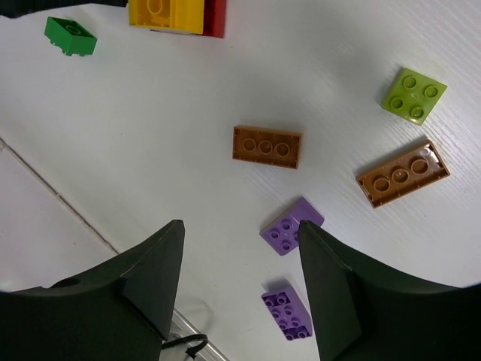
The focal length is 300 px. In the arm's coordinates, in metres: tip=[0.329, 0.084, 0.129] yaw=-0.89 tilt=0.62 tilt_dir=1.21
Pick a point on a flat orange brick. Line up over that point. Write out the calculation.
Flat orange brick: pixel (267, 147)
Where the gripper would land: (291, 161)
Gap right in the image ~ -0.025 m
Gap up in the image ~ 0.011 m
Image right, in the arm's axes = (cos(yaw), sin(yaw)) = (cos(-0.89), sin(-0.89)) = (0.629, -0.777)
Image up, in the arm's axes = (-sin(yaw), cos(yaw)) = (0.777, 0.629)
Move = gap right * image right + gap up * image up = -0.025 * (0.629, -0.777) + 0.011 * (0.777, 0.629) = (-0.007, 0.026) m
New position = tip + move = (0.329, 0.084) + (-0.007, 0.026) = (0.322, 0.110) m
Distance to move = sqrt((-0.007)**2 + 0.026**2) = 0.027 m
Lined up before the move (within 0.02 m)? 0.027 >= 0.02, so no
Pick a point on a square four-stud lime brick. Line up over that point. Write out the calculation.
Square four-stud lime brick: pixel (412, 92)
Where the gripper would land: (291, 161)
Gap right in the image ~ 0.088 m
Gap up in the image ~ 0.063 m
Image right, in the arm's axes = (cos(yaw), sin(yaw)) = (cos(-0.89), sin(-0.89)) = (0.629, -0.777)
Image up, in the arm's axes = (-sin(yaw), cos(yaw)) = (0.777, 0.629)
Move = gap right * image right + gap up * image up = 0.088 * (0.629, -0.777) + 0.063 * (0.777, 0.629) = (0.104, -0.029) m
New position = tip + move = (0.329, 0.084) + (0.104, -0.029) = (0.433, 0.055) m
Distance to move = sqrt(0.104**2 + (-0.029)**2) = 0.108 m
Lined up before the move (within 0.02 m)? 0.108 >= 0.02, so no
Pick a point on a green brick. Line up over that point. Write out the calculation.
Green brick: pixel (70, 35)
Where the gripper would land: (291, 161)
Gap right in the image ~ -0.214 m
Gap up in the image ~ 0.112 m
Image right, in the arm's axes = (cos(yaw), sin(yaw)) = (cos(-0.89), sin(-0.89)) = (0.629, -0.777)
Image up, in the arm's axes = (-sin(yaw), cos(yaw)) = (0.777, 0.629)
Move = gap right * image right + gap up * image up = -0.214 * (0.629, -0.777) + 0.112 * (0.777, 0.629) = (-0.048, 0.237) m
New position = tip + move = (0.329, 0.084) + (-0.048, 0.237) = (0.281, 0.321) m
Distance to move = sqrt((-0.048)**2 + 0.237**2) = 0.242 m
Lined up before the move (within 0.02 m)? 0.242 >= 0.02, so no
